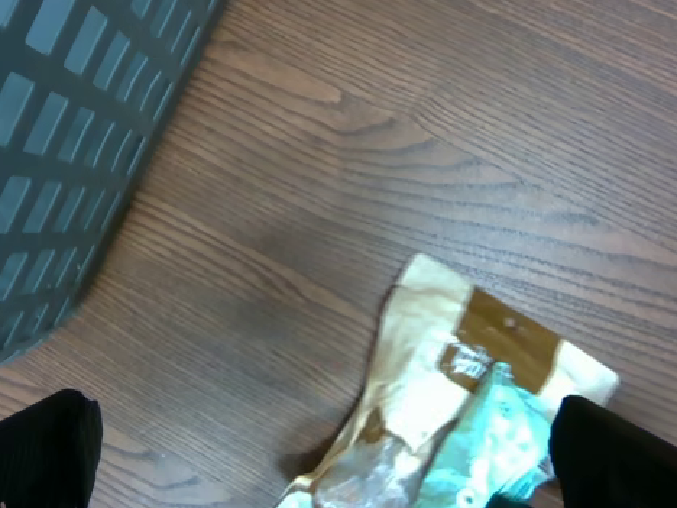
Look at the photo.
Camera distance of point (3,183) (millimetres)? Return JSON. -> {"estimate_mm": 177}
What's the camera's distance to point (673,472) (millimetres)? Return JSON. -> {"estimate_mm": 67}
Estimate, in the real 3D scene, the distance from point (498,144) to point (556,307). (in millimetres) Return JSON. -> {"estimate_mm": 115}
Check whether point (548,427) lies at a greater depth than point (78,89). Return JSON. -> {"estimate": true}
